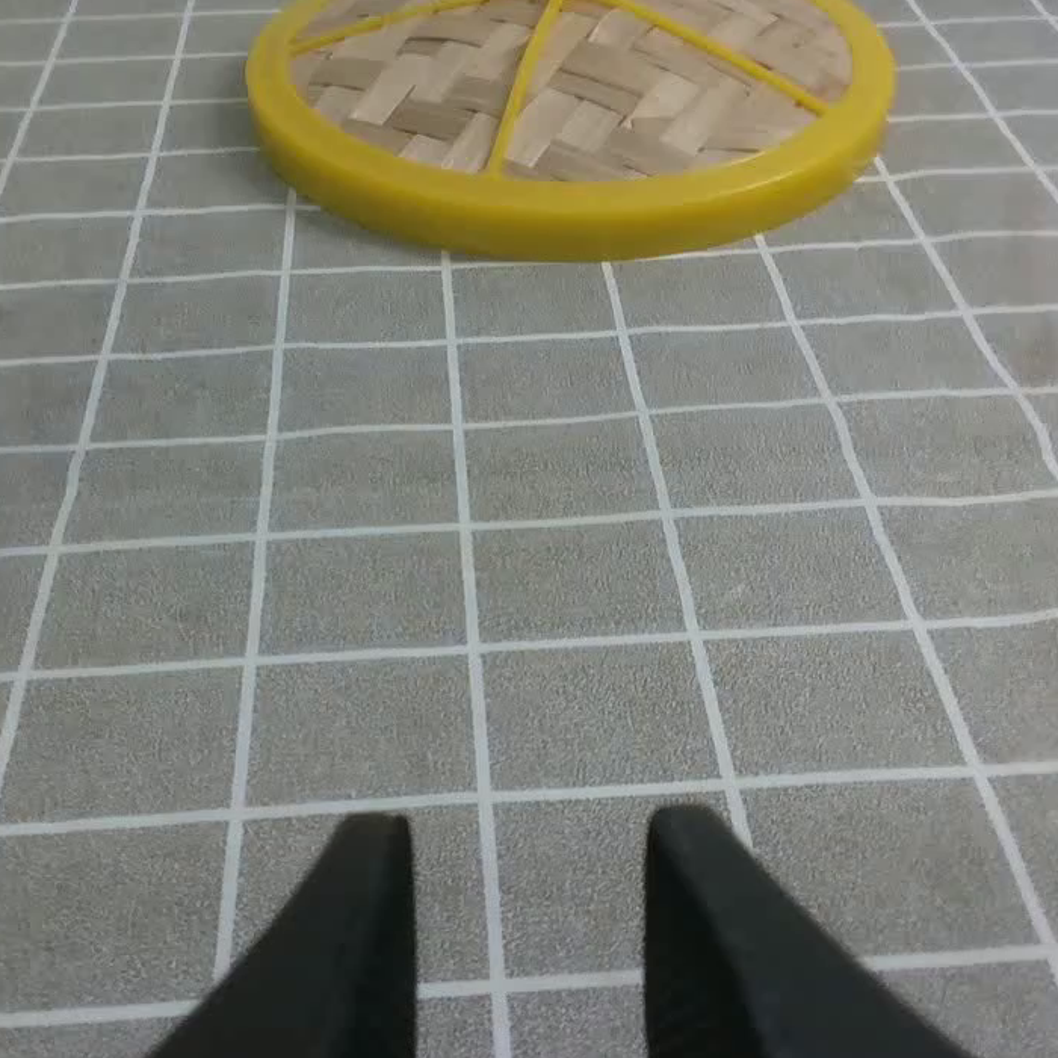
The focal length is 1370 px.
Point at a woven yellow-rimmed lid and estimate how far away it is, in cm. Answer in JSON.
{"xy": [570, 95], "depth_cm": 44.1}
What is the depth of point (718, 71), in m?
0.454
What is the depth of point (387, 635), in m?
0.304
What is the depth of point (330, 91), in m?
0.462
